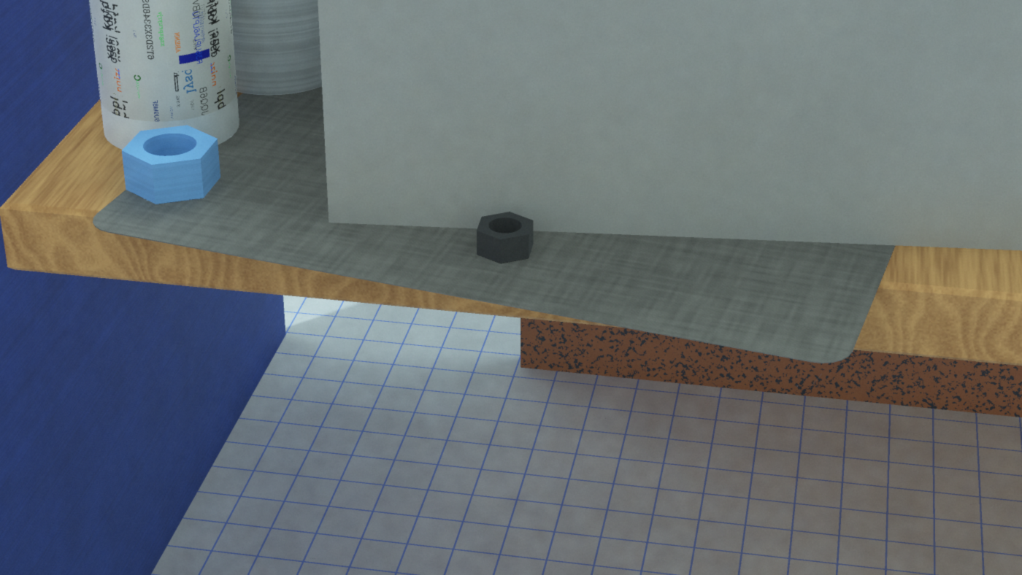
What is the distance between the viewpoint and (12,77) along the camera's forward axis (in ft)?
4.671

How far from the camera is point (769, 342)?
0.649 m

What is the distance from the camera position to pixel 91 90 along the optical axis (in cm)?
157.6

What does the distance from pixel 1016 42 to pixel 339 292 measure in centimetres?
26.3

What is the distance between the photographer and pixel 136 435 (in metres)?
1.757

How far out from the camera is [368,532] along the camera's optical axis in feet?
6.207

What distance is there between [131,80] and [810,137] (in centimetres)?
26.9

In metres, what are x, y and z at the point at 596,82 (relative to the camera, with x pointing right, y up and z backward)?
(0.031, 0.073, -0.687)

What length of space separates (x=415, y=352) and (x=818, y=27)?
1.543m

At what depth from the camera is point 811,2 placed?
0.666 m

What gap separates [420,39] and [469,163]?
5.1 centimetres

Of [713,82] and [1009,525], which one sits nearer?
[713,82]

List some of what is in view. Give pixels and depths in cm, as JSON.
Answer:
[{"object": "nut", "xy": [171, 164], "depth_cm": 73.1}]

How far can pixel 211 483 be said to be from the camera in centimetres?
196.4

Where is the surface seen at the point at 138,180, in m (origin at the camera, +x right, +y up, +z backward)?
(-0.143, 0.041, -0.739)

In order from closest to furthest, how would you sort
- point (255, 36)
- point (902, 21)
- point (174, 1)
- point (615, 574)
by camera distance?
1. point (902, 21)
2. point (174, 1)
3. point (255, 36)
4. point (615, 574)

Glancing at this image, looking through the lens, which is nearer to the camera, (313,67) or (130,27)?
(130,27)

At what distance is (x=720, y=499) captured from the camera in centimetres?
194.1
